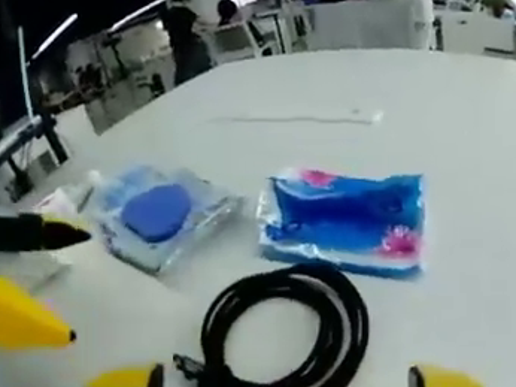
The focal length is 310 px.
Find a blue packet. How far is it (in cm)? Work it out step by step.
Pixel: (360, 226)
Edges: (258, 219), (423, 227)
Span in pixels = sqrt((423 - 258)**2 + (227 - 219)**2) = 165 px
Real span ~ 13.5 cm
Depth = focal length * real span / span in pixels = 310 * 13.5 / 165 = 25.4 cm
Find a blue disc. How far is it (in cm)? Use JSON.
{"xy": [157, 212], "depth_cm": 32.4}
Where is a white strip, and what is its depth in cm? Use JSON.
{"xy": [75, 17], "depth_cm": 357.7}
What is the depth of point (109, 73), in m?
4.341
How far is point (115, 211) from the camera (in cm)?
35.9
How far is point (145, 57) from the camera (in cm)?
399.2
